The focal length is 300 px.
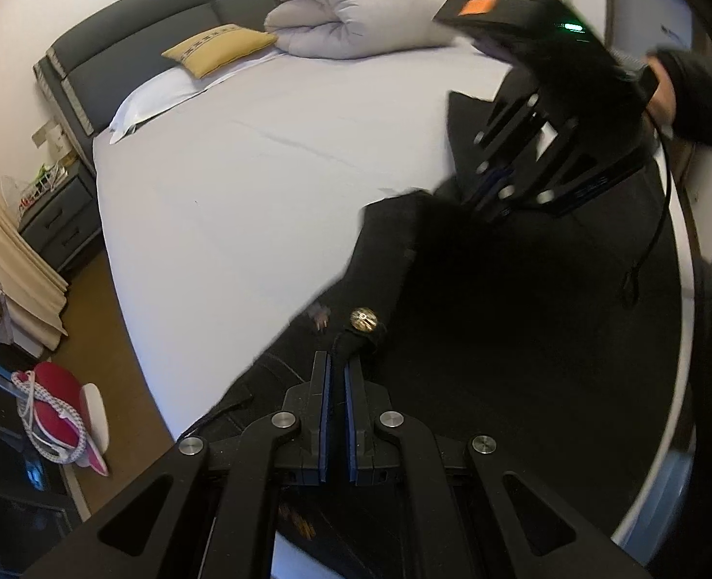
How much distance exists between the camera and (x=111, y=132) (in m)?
0.870

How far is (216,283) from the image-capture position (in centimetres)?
27.7

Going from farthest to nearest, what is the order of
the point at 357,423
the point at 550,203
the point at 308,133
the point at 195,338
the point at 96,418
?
1. the point at 96,418
2. the point at 308,133
3. the point at 195,338
4. the point at 550,203
5. the point at 357,423

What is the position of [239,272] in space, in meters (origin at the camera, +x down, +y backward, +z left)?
(-0.017, -0.282, 0.116)

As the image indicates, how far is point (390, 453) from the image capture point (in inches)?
2.55

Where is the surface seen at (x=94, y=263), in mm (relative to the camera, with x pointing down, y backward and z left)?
(-136, -1168, 1428)

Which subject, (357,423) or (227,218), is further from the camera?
(227,218)

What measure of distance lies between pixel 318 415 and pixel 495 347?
0.465 ft

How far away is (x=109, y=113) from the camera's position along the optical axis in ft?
3.037

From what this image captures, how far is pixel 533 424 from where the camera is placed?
0.464ft

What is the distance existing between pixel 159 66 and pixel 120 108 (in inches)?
13.61

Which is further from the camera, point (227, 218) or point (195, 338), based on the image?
point (227, 218)

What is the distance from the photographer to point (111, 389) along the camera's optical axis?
0.797 metres

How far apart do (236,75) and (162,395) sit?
122.4 cm

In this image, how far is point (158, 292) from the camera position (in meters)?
0.284

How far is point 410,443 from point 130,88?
177.6 cm

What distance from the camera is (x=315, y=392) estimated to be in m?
0.087

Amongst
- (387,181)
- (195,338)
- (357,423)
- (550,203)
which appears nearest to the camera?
(357,423)

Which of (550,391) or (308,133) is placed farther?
(308,133)

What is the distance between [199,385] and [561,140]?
30.1 cm

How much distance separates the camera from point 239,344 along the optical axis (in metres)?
0.235

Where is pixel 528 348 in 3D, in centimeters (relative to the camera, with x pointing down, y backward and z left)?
(4.0, -17.4, -11.6)

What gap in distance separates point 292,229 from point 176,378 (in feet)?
0.621
